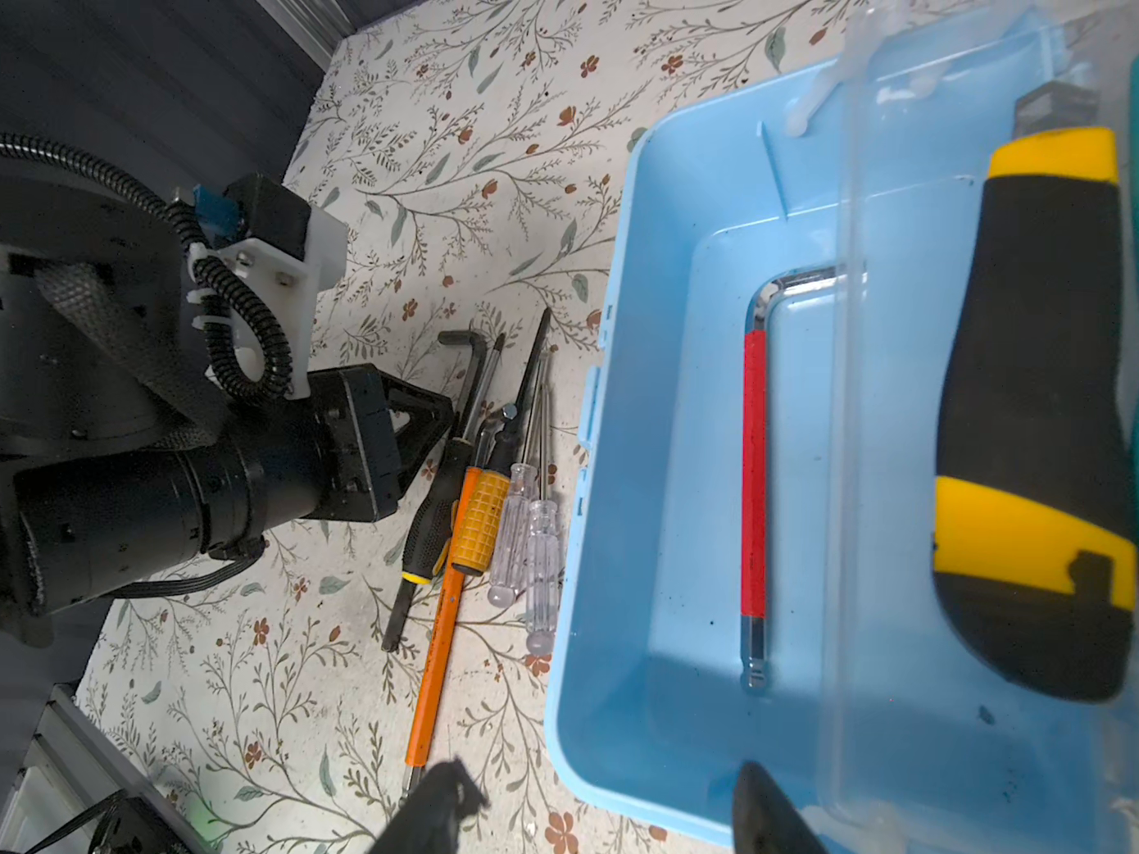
If this photo were printed on clear film and viewed from the back, would the red-sleeved hex key at column 753, row 468 be on the left or right of the floral table among loose screwdrivers at column 528, row 546? Answer: Left
If the black-and-yellow knife at column 1032, row 408 were put where the red-sleeved hex key at column 753, row 468 is and the red-sleeved hex key at column 753, row 468 where the black-and-yellow knife at column 1032, row 408 is, would the red-sleeved hex key at column 753, row 468 be moving toward the camera? Answer: Yes
Suppose a toss meant for the black-and-yellow knife at column 1032, row 408 hit the floral table among loose screwdrivers at column 528, row 546 instead. Did it go wide to the right or left of the target, as seen by the camera? Answer: Left
Which word wrongly describes where the red-sleeved hex key at column 753, row 468 is relative to the black-and-yellow knife at column 1032, row 408, right or left? Answer: Right
